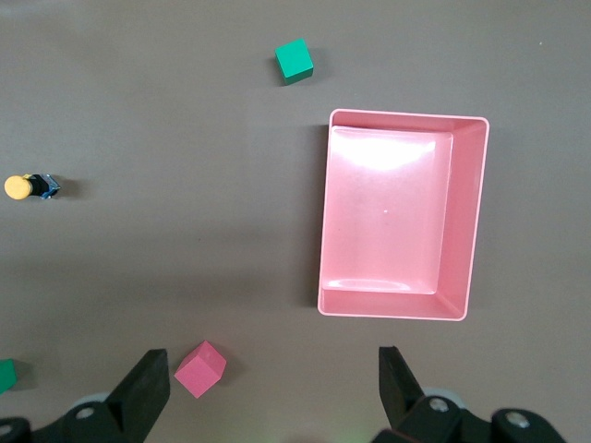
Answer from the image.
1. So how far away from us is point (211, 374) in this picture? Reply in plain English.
In this image, the depth of point (211, 374) is roughly 62.4cm.
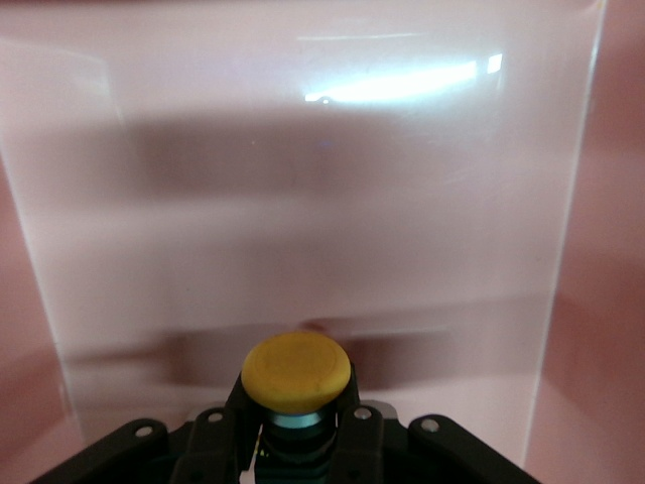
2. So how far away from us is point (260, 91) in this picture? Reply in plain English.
In this image, the depth of point (260, 91) is roughly 13.6cm.
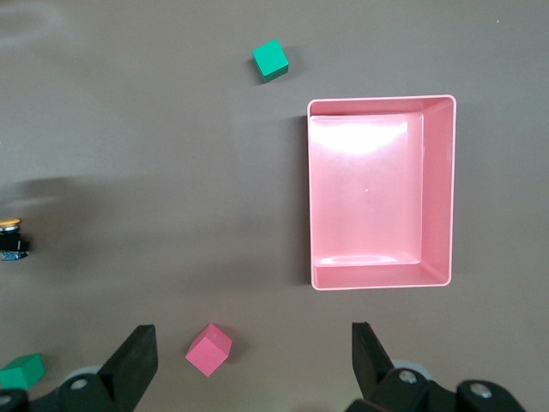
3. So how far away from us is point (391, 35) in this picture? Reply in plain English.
In this image, the depth of point (391, 35) is roughly 61.2cm.
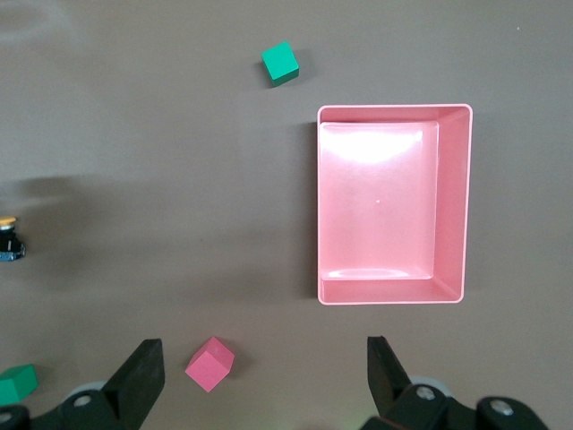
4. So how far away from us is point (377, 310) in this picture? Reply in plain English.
In this image, the depth of point (377, 310) is roughly 67.9cm.
